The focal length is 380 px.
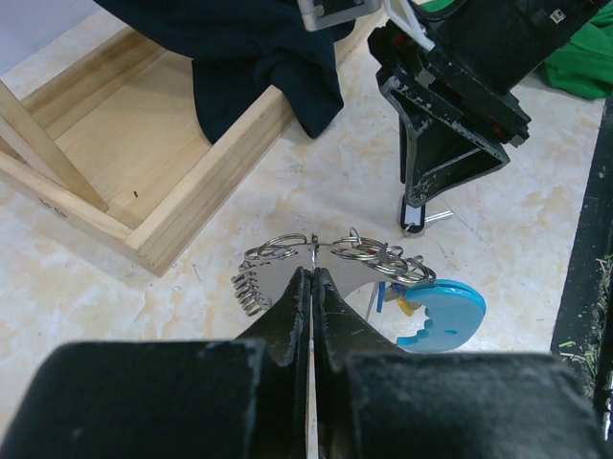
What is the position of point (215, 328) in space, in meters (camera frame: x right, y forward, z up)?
(-0.078, 0.304, -0.080)

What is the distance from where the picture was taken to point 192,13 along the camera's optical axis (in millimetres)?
362

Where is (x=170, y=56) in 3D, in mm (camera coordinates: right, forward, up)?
(-185, 490, 229)

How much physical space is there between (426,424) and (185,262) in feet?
1.08

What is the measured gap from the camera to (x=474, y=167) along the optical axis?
0.822ft

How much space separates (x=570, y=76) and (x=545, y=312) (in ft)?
0.96

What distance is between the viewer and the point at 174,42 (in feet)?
1.21

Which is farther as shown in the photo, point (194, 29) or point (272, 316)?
point (194, 29)

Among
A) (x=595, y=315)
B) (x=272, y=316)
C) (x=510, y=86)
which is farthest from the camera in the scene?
(x=595, y=315)

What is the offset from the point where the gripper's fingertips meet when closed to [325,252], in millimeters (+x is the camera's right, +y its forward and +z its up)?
(5, 12, 9)

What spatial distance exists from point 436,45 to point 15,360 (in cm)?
37.6

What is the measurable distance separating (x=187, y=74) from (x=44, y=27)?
241mm

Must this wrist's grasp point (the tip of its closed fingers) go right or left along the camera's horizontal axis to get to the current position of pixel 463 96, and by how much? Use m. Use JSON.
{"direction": "right", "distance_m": 0.080}

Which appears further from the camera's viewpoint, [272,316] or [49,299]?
[49,299]

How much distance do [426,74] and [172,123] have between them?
322 millimetres

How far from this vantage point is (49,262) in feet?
1.12

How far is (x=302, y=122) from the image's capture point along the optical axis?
39.0 cm

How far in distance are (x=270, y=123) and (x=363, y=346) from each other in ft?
1.10

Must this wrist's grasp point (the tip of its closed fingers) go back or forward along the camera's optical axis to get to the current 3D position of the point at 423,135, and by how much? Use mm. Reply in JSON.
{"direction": "forward", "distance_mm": 83}

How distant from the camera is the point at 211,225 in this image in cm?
35.6

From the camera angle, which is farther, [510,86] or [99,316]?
[99,316]

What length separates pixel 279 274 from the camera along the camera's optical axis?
175 millimetres

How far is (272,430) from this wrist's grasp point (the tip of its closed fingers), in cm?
9.9

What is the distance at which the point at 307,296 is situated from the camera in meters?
0.12

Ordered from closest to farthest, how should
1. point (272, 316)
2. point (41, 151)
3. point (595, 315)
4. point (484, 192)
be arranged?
point (272, 316), point (41, 151), point (595, 315), point (484, 192)

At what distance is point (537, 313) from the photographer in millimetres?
300

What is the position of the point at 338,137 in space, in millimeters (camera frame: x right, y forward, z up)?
(30, 408, 102)
